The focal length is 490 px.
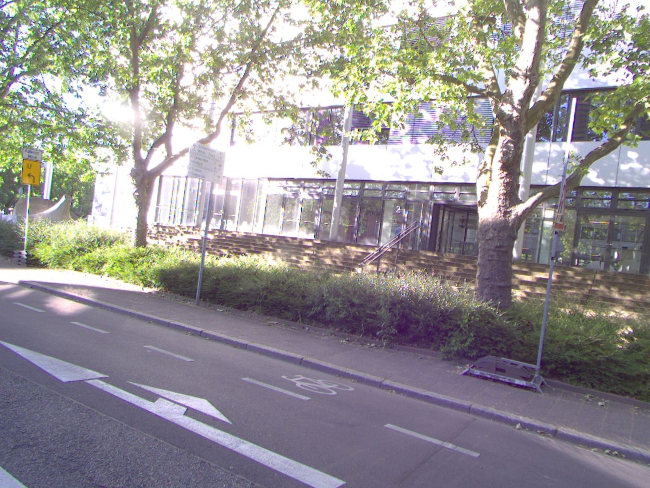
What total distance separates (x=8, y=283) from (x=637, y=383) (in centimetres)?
1344

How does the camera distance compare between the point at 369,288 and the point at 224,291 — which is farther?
the point at 224,291

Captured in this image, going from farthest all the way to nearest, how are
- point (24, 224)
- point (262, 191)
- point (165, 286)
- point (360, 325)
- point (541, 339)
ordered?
point (262, 191), point (24, 224), point (165, 286), point (360, 325), point (541, 339)

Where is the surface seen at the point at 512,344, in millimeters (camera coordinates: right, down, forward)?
(3019, 1552, 7713)

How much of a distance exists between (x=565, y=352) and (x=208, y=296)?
7.75 meters

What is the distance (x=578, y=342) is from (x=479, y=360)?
153cm

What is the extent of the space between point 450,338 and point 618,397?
260cm

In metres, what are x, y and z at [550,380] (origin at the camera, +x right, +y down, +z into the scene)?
(3.42, 1.99, 7.24)

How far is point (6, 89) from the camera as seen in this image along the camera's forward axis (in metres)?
20.2

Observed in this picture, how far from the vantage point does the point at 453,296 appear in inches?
342

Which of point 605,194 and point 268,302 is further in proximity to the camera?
point 605,194

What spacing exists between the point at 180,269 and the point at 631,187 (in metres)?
16.3

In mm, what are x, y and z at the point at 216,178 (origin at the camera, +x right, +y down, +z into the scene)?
(-2509, -1454, 11508)

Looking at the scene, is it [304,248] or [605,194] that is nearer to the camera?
[304,248]

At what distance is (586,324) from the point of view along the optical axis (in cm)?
827

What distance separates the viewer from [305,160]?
87.2 ft

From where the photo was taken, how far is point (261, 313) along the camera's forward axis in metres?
10.6

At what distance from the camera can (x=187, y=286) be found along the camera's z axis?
39.2 ft

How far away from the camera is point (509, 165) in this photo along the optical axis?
8486mm

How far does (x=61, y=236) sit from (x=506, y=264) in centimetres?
1305

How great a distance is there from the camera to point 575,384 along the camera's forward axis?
7.12 meters

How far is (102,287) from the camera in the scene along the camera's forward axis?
1262cm

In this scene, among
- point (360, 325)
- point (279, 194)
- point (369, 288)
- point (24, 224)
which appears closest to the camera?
point (360, 325)
